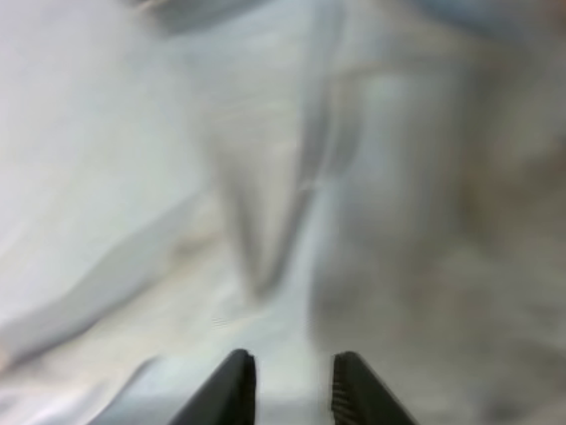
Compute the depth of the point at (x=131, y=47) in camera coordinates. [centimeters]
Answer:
13.3 centimeters.
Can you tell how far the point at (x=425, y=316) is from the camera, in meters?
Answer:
0.125 meters.
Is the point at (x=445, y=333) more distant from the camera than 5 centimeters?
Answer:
Yes.
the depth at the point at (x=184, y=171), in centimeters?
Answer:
14.0 centimeters.
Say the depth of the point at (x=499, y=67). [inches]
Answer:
3.9 inches.
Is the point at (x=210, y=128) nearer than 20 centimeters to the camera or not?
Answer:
Yes.
